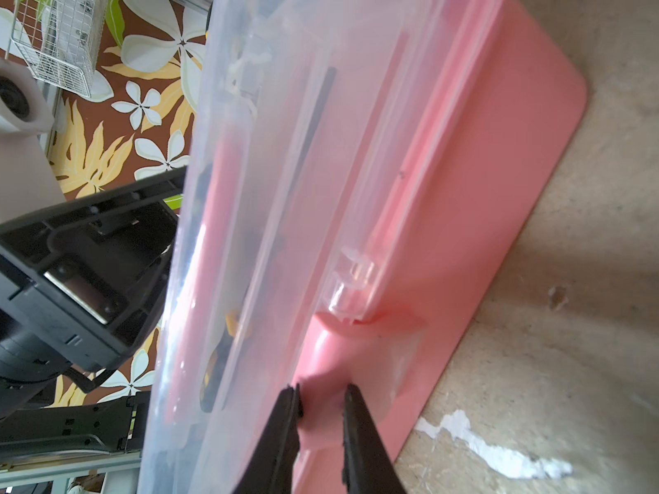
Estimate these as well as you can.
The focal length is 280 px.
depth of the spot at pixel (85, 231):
110 mm
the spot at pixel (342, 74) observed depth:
74 mm
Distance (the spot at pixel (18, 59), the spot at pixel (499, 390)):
868 mm
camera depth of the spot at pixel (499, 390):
122 mm
